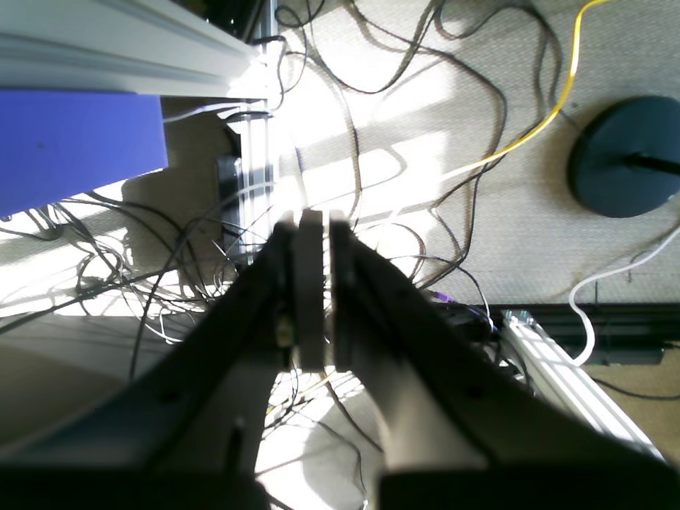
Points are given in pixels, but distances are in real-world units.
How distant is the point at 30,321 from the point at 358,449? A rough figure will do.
around 869 mm

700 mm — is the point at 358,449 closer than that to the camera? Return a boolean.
false

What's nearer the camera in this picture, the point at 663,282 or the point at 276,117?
the point at 276,117

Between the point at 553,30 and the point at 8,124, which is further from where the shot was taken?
the point at 553,30

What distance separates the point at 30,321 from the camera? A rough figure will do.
around 850 mm

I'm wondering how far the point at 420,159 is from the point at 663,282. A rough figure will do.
around 612 mm

